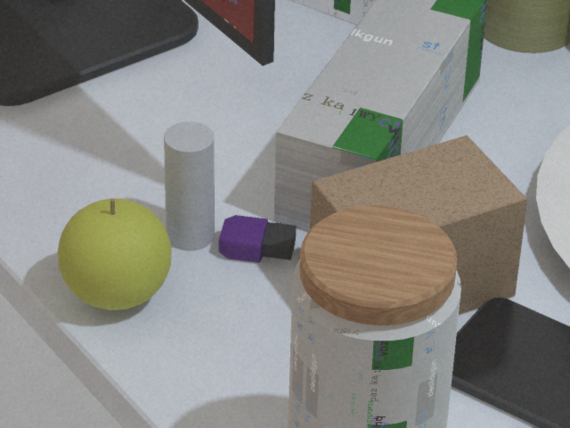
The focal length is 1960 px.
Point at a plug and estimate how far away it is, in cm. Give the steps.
Pixel: (256, 239)
Opposite edges: (220, 235), (293, 244)
Span in pixels = √((293 - 220)² + (244 - 235)²) = 74 px
Physical span ≈ 4.4 cm
Depth = focal length · physical span / span in pixels = 1960 · 4.4 / 74 = 116.5 cm
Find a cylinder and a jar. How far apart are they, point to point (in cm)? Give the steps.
Cylinder: at (190, 185), depth ≈ 114.7 cm
Jar: at (373, 322), depth ≈ 93.0 cm
Offset in the image plane ≈ 11.9 cm
Depth offset = 114.7 - 93.0 = 21.7 cm
Total distance = √(offset in the image plane² + depth offset²) = √(11.9² + 21.7²) = 24.7 cm
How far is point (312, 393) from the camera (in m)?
0.974
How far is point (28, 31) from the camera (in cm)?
133.9
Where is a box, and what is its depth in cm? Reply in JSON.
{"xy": [379, 95], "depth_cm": 118.7}
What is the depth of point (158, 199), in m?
1.216
